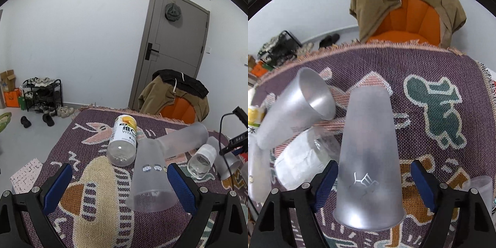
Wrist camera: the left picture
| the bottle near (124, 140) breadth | 5.7 centimetres |
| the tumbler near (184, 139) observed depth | 29.1 centimetres |
